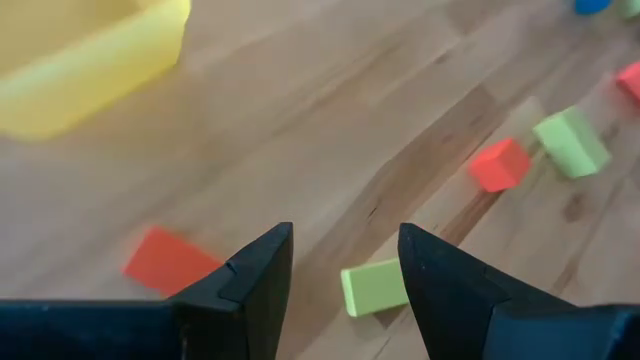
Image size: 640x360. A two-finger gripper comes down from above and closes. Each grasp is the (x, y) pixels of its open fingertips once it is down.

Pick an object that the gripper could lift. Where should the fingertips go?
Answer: [[473, 142], [513, 192]]

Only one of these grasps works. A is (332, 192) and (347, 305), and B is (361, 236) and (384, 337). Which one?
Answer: B

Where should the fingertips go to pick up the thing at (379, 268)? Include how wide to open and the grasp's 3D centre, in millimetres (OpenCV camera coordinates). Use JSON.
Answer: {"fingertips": [[329, 296], [403, 277]], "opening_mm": 58, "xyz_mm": [32, 71, 221]}

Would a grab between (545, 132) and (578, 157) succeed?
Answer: No

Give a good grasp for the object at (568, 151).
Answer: [[539, 111], [583, 183]]

